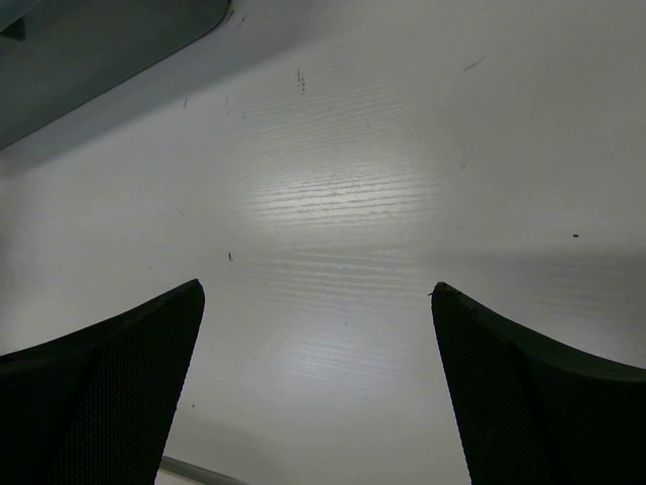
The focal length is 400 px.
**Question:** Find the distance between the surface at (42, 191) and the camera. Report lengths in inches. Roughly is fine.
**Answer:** 18in

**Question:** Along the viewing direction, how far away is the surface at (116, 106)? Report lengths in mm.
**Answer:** 389mm

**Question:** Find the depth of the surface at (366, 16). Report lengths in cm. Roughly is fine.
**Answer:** 26cm

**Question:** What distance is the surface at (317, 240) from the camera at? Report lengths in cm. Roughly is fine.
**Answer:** 30cm

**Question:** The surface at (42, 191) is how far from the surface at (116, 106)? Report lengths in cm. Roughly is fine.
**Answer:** 17cm

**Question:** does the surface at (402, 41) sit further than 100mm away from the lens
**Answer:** yes

